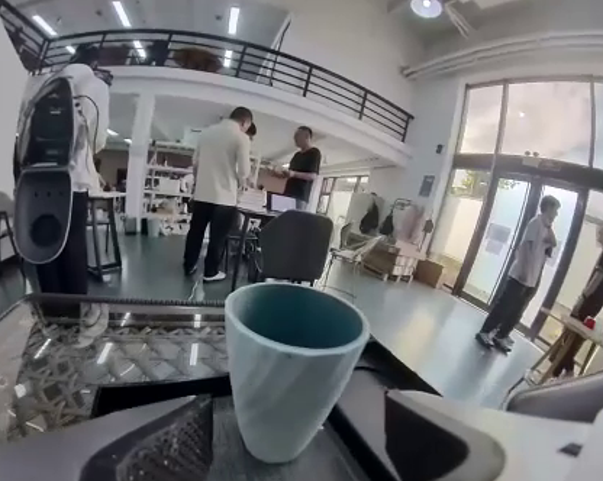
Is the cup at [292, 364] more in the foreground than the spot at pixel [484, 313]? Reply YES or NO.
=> YES
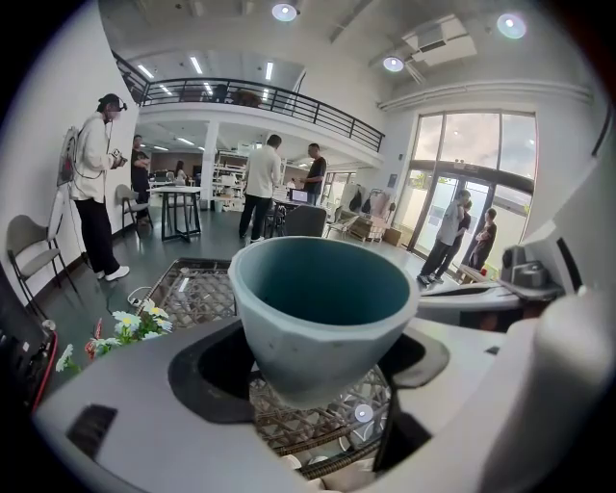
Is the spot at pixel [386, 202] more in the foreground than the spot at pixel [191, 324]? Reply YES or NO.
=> NO
